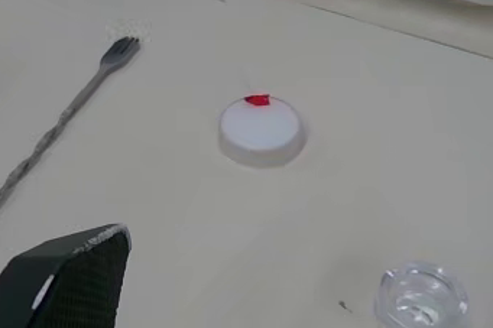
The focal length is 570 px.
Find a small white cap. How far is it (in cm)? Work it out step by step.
Position in the image: (262, 132)
Opposite edges: (220, 131), (304, 131)
Size in pixels = 304 - 220 = 84 px
Real size ≈ 3.8 cm
Depth = focal length × real size / size in pixels = 570 × 3.8 / 84 = 25.8 cm
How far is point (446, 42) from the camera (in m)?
0.319
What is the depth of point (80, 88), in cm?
27.7
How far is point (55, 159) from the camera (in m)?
0.244
